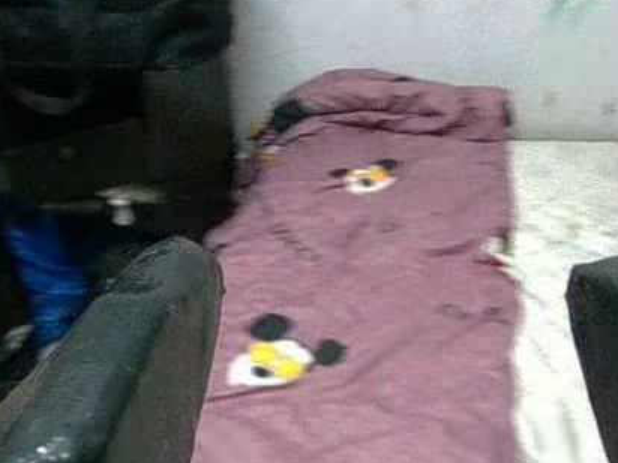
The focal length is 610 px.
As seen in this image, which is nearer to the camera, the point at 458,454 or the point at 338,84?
the point at 458,454

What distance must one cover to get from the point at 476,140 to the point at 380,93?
216mm

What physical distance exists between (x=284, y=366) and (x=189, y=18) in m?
0.578

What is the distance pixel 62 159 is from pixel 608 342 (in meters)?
1.130

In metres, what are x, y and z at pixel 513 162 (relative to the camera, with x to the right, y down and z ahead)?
(0.401, -0.135, 1.182)

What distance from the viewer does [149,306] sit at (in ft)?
0.241

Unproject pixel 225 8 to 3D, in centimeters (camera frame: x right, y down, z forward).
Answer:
(-13.9, -37.6, 105.0)

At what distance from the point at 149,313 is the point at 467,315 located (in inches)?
28.13

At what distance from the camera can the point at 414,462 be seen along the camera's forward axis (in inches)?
21.95

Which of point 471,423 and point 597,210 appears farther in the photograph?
point 597,210

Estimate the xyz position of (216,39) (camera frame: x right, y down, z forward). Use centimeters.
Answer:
(-15.2, -31.9, 103.7)

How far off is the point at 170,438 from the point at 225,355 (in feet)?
2.190

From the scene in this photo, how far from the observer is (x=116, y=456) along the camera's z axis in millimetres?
61

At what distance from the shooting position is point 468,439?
22.59 inches

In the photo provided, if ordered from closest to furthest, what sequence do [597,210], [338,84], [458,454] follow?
1. [458,454]
2. [597,210]
3. [338,84]

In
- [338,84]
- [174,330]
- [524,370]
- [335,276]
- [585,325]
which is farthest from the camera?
[338,84]

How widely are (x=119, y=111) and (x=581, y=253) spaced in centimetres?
76.9

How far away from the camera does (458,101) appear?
1197 millimetres

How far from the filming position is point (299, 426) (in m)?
0.616

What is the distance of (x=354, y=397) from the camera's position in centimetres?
64.1

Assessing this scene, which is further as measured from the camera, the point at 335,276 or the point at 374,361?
the point at 335,276

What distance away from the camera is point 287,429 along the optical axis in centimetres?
61.4

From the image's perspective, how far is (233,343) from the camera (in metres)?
0.745
